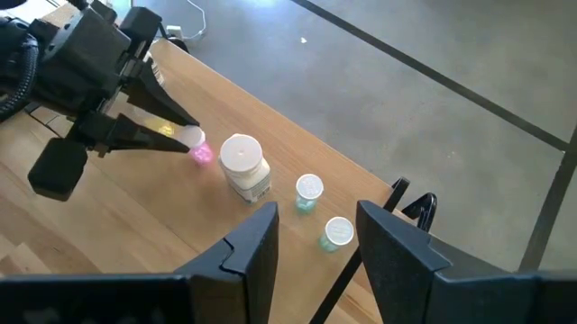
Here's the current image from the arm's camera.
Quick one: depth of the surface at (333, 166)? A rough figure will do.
36 cm

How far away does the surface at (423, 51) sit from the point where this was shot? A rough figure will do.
183 cm

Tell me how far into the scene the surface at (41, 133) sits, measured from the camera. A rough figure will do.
52 cm

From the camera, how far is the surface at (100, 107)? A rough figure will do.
24 cm

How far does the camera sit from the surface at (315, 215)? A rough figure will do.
34 cm

